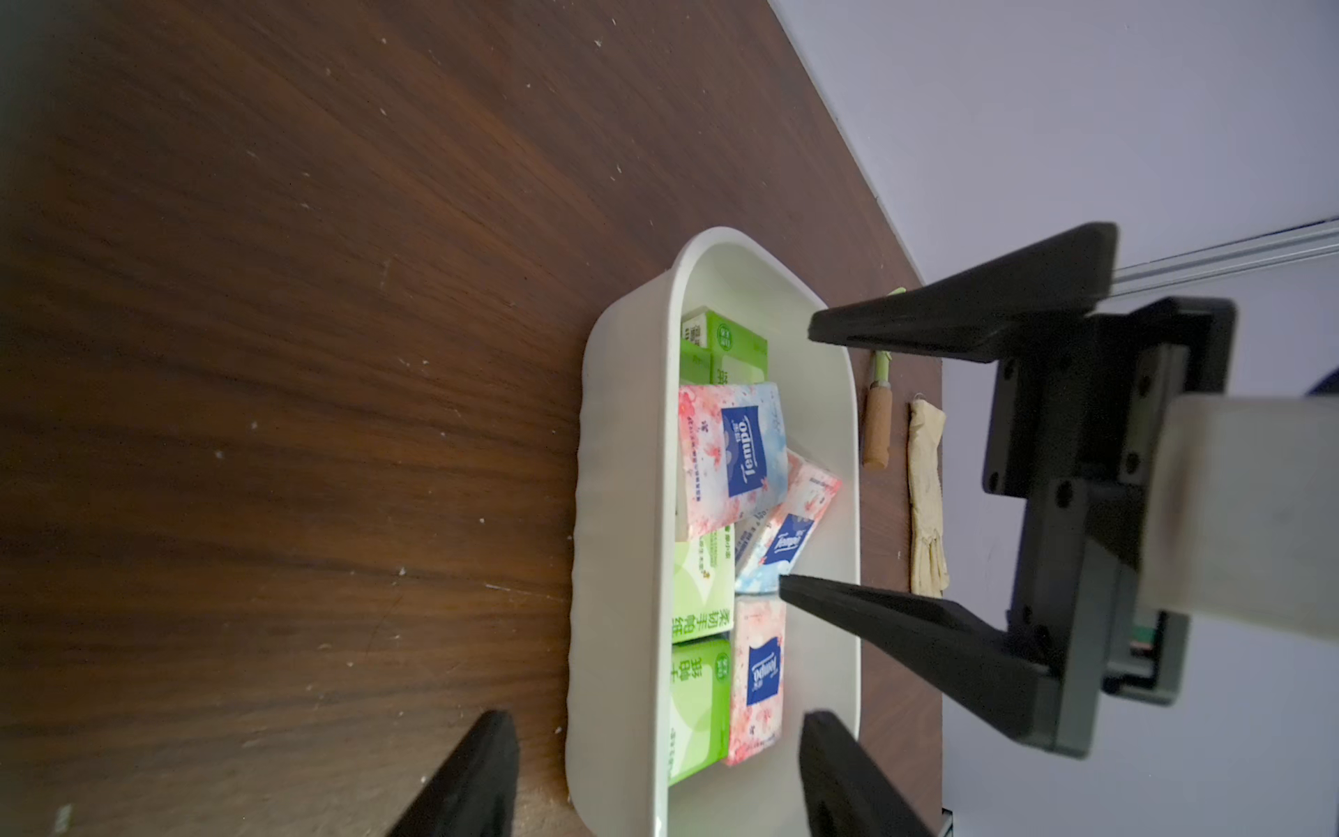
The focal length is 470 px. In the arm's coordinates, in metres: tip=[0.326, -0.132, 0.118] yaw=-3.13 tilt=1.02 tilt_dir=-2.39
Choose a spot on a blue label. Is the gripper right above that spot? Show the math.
Blue label: at (731, 448)
Spot straight below the gripper: (443, 636)
Offset right in the picture ≈ 0.083 m
Offset up in the picture ≈ 0.063 m
Picture right, in the arm's axes = (cos(yaw), sin(yaw)) = (cos(-3.13), sin(-3.13)) = (-1.000, -0.012)
Picture up, in the arm's axes = (-sin(yaw), cos(yaw)) = (0.012, -1.000)
Move = offset right × picture right + offset up × picture up = 0.083 × (-1.000, -0.012) + 0.063 × (0.012, -1.000) = (-0.082, -0.064) m
Goal = tip + move = (0.326, -0.132) + (-0.082, -0.064) = (0.244, -0.196) m
Length of the move = √((-0.082)² + (-0.064)²) = 0.104 m
Lined up (within 0.02 m)? 0.104 ≥ 0.02, so no
